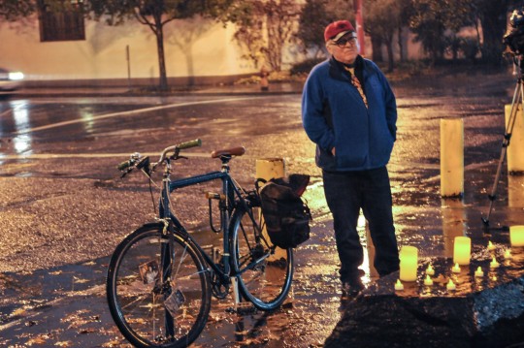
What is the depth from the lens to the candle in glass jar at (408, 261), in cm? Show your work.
Opposite edges: (408, 245), (408, 281)
Physical size across the line of sight ≈ 21.3 cm
Size in pixels = 281 − 245 = 36 px
Focal length ≈ 1450 px
Depth = focal length × physical size ÷ size in pixels = 1450 × 21.3 ÷ 36 = 857.9 cm
